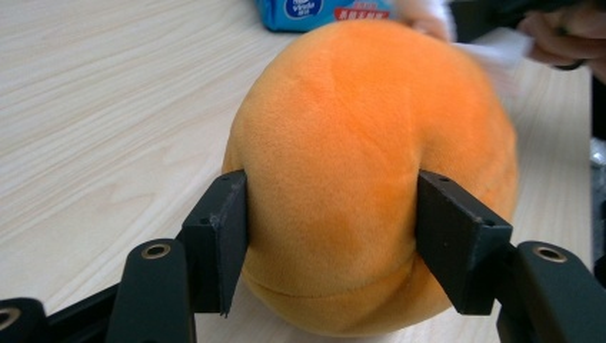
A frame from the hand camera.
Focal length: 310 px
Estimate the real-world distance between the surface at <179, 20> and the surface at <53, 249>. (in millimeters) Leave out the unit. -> 238
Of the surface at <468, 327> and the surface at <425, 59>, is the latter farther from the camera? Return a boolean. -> False
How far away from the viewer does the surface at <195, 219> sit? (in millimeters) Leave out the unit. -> 66
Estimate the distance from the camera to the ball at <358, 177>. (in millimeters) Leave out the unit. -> 81
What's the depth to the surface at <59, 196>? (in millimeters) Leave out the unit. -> 166
